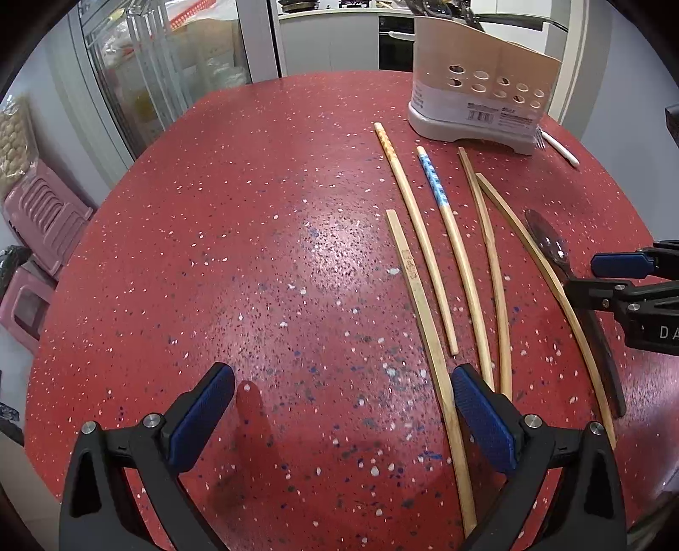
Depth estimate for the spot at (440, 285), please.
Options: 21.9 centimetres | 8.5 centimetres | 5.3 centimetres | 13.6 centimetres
13.6 centimetres

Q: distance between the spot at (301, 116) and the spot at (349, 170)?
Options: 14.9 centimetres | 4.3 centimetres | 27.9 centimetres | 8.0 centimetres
14.9 centimetres

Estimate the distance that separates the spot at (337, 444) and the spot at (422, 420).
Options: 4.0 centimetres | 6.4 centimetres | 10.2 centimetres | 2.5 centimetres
4.0 centimetres

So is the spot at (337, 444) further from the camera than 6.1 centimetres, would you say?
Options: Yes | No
Yes

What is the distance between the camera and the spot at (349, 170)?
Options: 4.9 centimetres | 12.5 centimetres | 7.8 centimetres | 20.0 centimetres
20.0 centimetres

